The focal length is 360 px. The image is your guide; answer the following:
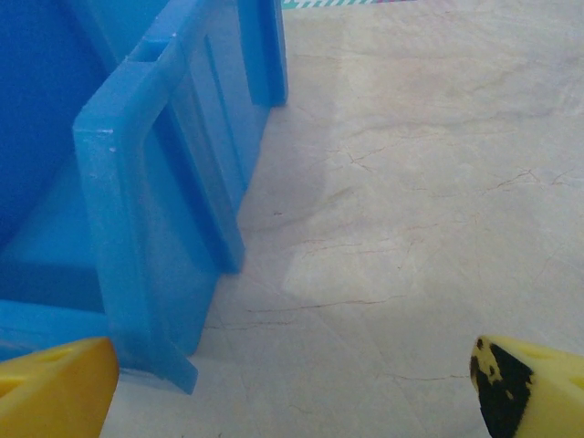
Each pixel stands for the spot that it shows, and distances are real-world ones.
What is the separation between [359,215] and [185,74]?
0.120 m

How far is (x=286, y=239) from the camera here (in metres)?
0.189

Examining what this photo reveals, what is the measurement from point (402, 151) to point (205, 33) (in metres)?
0.144

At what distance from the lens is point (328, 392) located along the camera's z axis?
14.3 cm

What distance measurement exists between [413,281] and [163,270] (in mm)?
113

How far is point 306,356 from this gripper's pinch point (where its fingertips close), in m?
0.064

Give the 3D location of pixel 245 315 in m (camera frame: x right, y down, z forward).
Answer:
(-0.020, 0.044, 0.166)

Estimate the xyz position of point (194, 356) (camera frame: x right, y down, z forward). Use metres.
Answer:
(-0.041, 0.060, 0.156)

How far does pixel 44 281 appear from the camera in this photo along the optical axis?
7.25 inches

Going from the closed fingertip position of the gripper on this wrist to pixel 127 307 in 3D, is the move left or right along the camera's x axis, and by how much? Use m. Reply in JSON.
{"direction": "left", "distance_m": 0.043}

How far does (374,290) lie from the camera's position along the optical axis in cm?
16.7

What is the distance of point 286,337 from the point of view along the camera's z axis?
15.8 centimetres

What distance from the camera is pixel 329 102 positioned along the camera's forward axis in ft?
0.843

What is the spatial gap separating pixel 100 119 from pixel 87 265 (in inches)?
5.41

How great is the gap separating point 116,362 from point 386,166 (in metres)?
0.174

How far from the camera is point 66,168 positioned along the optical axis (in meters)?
0.236

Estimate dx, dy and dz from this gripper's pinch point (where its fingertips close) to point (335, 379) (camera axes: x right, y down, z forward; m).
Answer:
(0.018, 0.030, 0.053)

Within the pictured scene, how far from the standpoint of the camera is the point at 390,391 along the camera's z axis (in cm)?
14.1

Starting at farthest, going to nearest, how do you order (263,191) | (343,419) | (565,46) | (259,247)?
(565,46) → (263,191) → (259,247) → (343,419)

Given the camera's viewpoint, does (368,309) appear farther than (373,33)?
No

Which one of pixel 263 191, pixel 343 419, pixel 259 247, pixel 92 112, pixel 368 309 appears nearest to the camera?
pixel 92 112

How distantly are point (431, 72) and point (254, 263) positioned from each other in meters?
0.203

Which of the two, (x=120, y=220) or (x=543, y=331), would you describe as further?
(x=543, y=331)

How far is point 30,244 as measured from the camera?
200 mm

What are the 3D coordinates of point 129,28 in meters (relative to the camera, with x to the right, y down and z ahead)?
(-0.114, -0.138, 0.255)

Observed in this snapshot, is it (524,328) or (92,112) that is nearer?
(92,112)

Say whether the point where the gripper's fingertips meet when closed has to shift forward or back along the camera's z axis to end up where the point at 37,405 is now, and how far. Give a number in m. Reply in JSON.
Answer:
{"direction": "back", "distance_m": 0.027}
